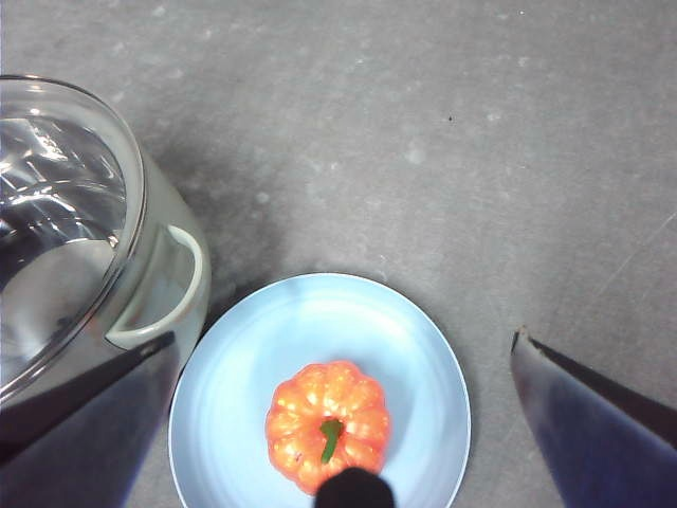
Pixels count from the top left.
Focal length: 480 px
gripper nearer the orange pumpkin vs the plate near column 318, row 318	orange pumpkin
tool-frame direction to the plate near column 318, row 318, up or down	down
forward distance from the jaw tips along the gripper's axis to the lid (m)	0.23
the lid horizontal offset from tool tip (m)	left 0.20
